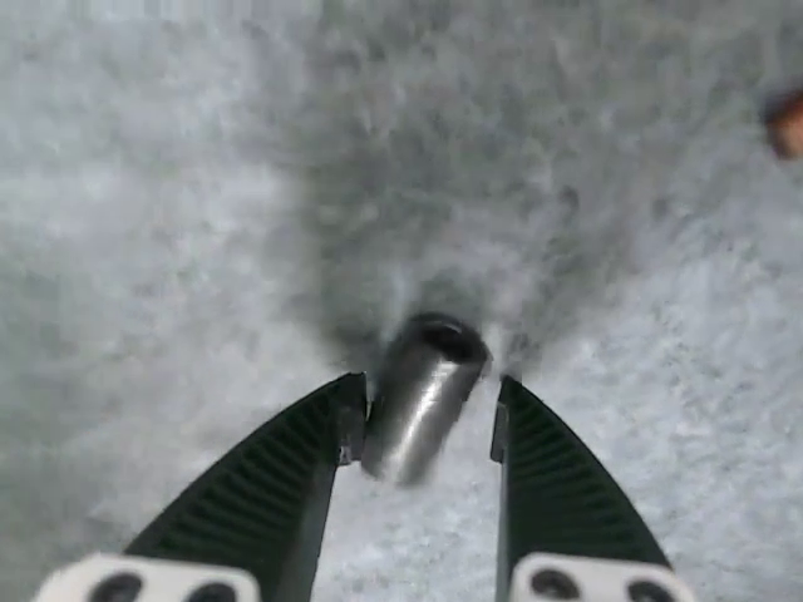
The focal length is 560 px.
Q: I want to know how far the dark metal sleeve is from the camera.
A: 11.2 centimetres
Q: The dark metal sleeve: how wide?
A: 1.9 centimetres
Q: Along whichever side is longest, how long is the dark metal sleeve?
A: 3.8 centimetres
